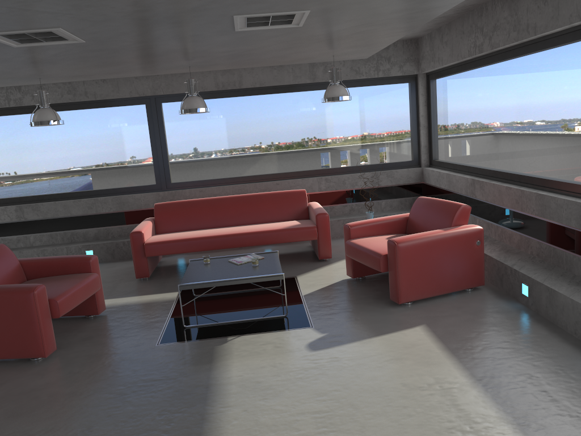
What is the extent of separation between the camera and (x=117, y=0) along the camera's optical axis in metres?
3.00

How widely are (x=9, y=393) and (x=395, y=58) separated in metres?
6.78

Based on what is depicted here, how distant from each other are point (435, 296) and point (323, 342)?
148cm

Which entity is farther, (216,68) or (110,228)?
(110,228)

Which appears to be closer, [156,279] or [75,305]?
[75,305]

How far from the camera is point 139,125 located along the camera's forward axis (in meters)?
7.93

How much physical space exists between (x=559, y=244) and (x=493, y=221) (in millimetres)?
1280

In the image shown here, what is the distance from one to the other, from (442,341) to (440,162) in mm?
4314

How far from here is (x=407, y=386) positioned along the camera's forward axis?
3462mm

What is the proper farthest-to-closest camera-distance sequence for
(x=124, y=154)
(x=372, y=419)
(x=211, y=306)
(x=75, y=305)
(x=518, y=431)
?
(x=124, y=154)
(x=211, y=306)
(x=75, y=305)
(x=372, y=419)
(x=518, y=431)

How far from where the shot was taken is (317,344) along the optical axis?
4229mm

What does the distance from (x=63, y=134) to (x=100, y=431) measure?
5818 mm

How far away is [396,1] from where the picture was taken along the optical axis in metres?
3.66

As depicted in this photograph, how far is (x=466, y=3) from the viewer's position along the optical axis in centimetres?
557

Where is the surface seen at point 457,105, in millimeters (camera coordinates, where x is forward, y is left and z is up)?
(7124, -2366, 1586)

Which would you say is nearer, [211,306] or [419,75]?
[211,306]

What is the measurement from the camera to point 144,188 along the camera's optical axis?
8.05m

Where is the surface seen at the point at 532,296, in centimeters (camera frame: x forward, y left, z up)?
(455, -219, -71)

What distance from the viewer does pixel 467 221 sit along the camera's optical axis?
5226mm

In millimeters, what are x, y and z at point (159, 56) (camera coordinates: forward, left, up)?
(5205, 1359, 1670)

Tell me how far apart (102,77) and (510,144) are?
201 inches

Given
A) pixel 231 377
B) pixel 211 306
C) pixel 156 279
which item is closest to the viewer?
pixel 231 377

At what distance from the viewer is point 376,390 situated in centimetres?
345
